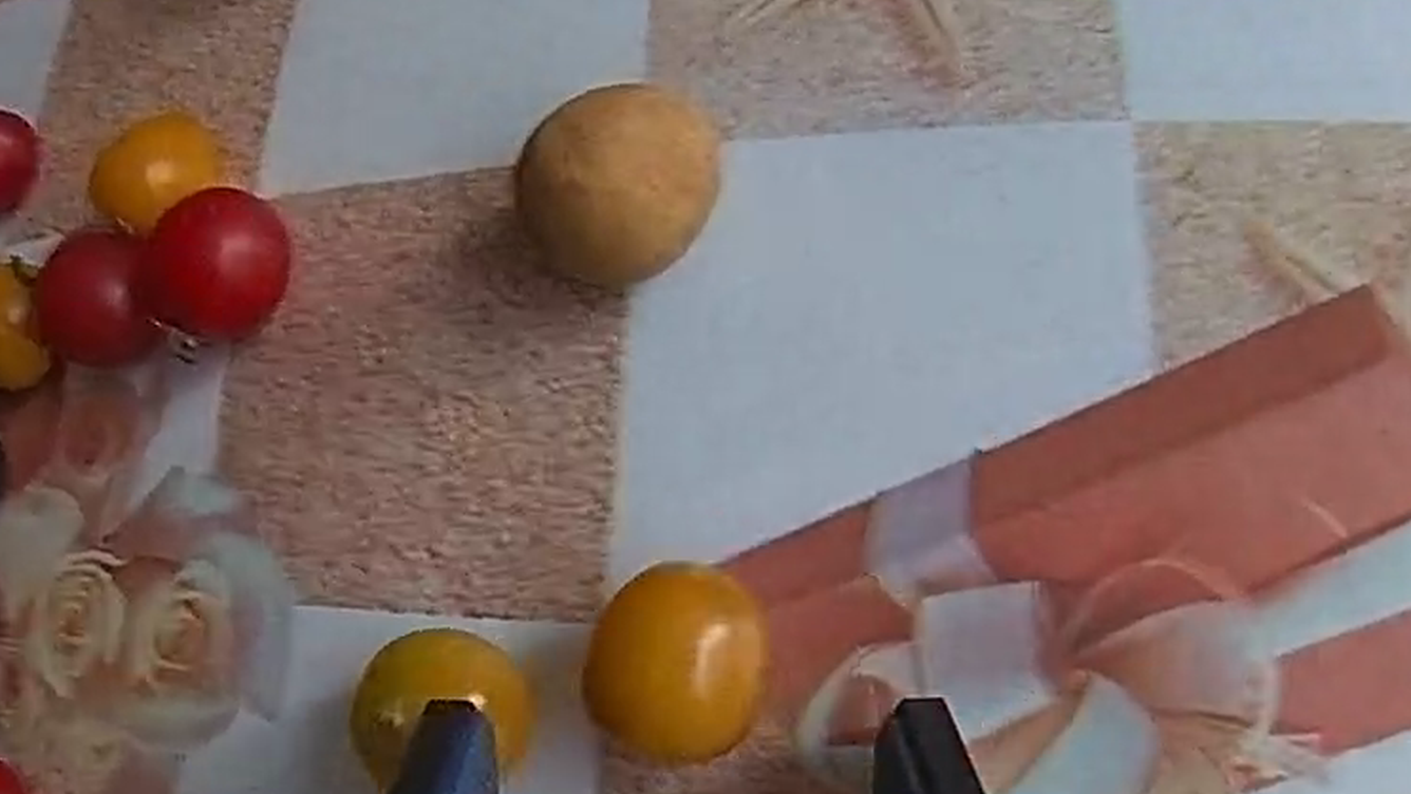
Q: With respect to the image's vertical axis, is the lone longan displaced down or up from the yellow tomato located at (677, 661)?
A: up
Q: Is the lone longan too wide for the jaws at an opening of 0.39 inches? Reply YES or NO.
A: YES
